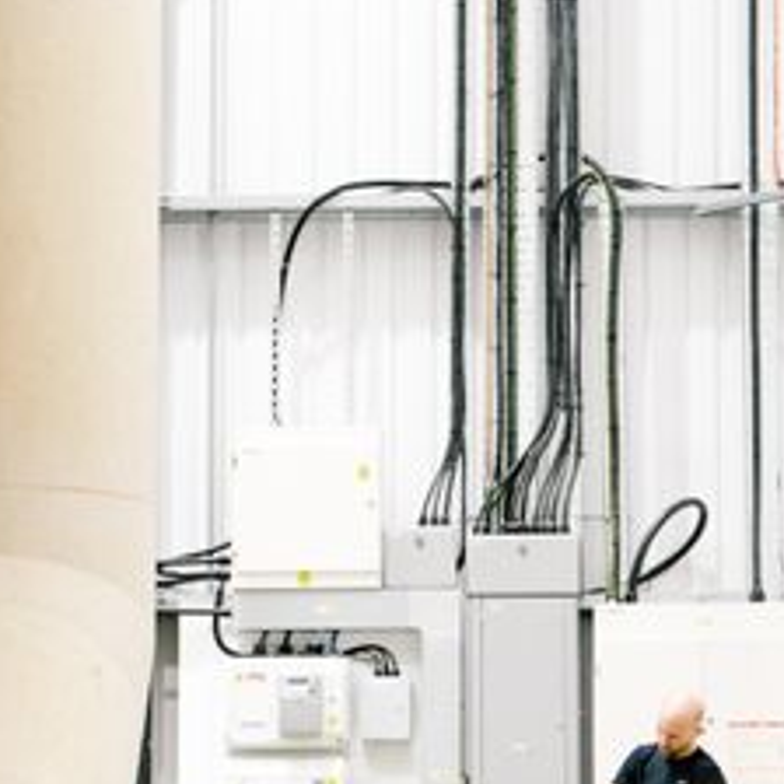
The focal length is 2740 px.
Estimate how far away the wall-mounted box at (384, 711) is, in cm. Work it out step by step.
Edges: (384, 675), (384, 744)
Real size: about 29.3 cm
Apparent size = 744 - 675 = 69 px
Depth = focal length * real size / apparent size = 2740 * 29.3 / 69 = 1163.5 cm
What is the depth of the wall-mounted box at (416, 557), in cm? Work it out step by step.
Edges: (383, 556), (458, 556)
Real size: about 32.0 cm
Apparent size = 458 - 383 = 75 px
Depth = focal length * real size / apparent size = 2740 * 32.0 / 75 = 1169.1 cm
